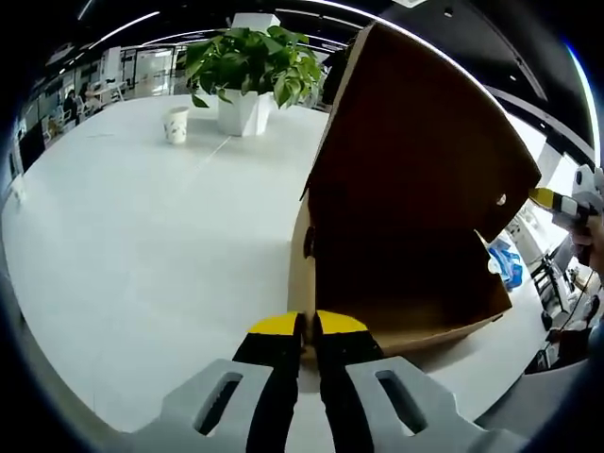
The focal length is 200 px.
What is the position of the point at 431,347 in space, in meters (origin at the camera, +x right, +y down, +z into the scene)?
(0.159, 0.160, 0.186)

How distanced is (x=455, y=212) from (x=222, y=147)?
0.457 meters

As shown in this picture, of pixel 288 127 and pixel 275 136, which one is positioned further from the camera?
pixel 288 127

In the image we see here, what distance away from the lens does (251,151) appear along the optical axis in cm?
41.7

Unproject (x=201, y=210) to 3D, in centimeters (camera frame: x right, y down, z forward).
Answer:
(-15.6, -2.0, 25.9)

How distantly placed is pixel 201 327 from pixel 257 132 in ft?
1.558

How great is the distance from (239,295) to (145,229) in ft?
0.543

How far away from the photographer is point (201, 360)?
0.429 feet

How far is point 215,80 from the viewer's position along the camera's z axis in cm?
32.3

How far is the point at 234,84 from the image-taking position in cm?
33.3

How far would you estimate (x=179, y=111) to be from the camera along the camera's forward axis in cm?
33.9

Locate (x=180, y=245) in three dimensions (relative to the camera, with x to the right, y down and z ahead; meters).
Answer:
(-0.159, 0.026, 0.210)

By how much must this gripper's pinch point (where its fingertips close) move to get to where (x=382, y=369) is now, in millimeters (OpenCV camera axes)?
(28, 0, -72)

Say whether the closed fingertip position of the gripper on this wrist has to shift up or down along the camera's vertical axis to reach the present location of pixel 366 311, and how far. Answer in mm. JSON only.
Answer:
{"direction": "down", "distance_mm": 49}

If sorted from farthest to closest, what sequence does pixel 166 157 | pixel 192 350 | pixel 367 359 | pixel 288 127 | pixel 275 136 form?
pixel 288 127, pixel 275 136, pixel 166 157, pixel 192 350, pixel 367 359

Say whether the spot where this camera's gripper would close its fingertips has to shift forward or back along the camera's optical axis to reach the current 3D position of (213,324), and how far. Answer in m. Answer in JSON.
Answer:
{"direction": "forward", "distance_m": 0.037}

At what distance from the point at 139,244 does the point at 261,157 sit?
303 mm

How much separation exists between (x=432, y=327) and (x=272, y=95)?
0.563m

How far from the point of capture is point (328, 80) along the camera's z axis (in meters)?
2.155

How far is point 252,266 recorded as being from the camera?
0.725 ft

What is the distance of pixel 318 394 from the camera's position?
135 millimetres

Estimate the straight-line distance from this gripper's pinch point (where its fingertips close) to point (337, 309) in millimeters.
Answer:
92

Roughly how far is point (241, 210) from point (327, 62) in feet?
9.268

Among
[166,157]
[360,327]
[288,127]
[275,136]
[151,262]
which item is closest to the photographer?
[360,327]

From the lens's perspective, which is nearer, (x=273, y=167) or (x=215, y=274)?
(x=215, y=274)

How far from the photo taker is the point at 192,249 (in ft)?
0.694
